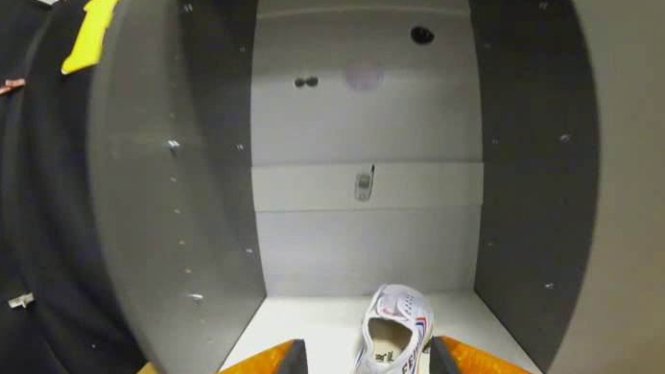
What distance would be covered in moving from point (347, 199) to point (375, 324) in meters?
0.209

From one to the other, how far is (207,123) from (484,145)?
14.47 inches

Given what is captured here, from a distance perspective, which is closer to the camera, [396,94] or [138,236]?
[138,236]

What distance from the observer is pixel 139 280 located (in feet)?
0.631

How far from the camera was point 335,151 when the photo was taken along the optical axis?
1.455ft

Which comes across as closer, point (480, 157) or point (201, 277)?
point (201, 277)

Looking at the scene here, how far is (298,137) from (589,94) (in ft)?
1.199

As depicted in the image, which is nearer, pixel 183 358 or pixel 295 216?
pixel 183 358

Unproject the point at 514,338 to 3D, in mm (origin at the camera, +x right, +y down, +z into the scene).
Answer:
(218, 209, 293)

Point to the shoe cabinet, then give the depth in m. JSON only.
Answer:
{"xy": [362, 141], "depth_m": 0.440}

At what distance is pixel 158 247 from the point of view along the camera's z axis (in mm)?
225

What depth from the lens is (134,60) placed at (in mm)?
187

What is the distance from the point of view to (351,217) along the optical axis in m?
0.450

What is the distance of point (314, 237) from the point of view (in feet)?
1.505

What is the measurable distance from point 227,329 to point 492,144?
0.437 m

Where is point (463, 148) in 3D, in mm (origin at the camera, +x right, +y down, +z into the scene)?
(188, -68, 428)

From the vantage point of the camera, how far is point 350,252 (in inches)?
18.03

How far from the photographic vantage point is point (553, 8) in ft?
0.633
